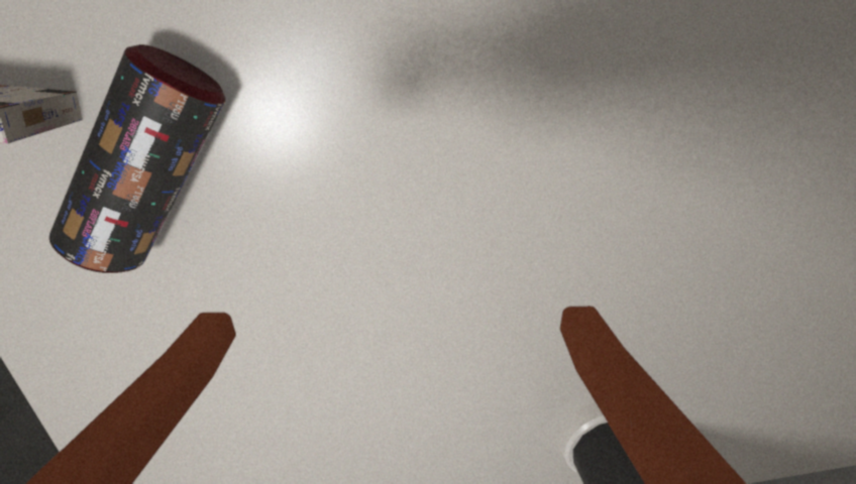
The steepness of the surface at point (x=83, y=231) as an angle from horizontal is 9 degrees.
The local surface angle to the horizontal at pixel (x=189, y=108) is 38 degrees.
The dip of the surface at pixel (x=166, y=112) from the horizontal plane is 18 degrees.
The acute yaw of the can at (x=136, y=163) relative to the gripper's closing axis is 54 degrees.
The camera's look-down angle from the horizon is 64 degrees.
